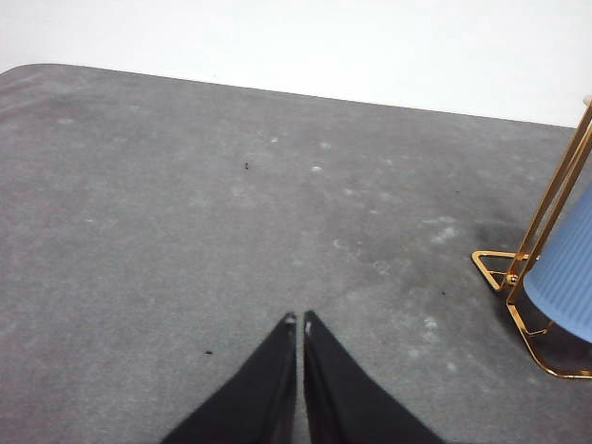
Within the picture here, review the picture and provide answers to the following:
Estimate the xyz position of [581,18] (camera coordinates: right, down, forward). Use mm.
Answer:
(435, -311, 652)

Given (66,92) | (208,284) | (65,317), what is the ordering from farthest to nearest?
(66,92) > (208,284) > (65,317)

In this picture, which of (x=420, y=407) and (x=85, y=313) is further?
(x=85, y=313)

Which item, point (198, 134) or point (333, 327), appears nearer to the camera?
point (333, 327)

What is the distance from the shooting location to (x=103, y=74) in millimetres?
664

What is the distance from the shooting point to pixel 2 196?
364mm

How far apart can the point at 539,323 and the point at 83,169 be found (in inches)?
16.29

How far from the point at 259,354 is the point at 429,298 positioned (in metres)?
0.253

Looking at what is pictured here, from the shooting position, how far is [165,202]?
38.8 cm

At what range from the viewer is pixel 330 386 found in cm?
8.3

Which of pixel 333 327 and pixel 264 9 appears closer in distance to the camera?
pixel 333 327

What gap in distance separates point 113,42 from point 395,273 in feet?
1.884

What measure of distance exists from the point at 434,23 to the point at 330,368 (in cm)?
68.6

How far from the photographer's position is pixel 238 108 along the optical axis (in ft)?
2.021

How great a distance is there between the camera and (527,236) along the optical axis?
1.012 feet

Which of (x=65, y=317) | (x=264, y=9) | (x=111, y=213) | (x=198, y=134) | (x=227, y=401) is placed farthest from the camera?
(x=264, y=9)

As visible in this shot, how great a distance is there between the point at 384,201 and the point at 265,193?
12.3 centimetres

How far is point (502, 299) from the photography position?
334 mm

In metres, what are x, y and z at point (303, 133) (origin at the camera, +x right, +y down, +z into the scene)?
(0.010, -0.117, 0.569)

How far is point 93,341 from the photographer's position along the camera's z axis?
25.3 cm

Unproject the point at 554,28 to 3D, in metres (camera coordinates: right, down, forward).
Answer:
(0.397, -0.297, 0.661)

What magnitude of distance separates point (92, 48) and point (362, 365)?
0.643 metres

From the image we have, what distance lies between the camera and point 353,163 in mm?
511
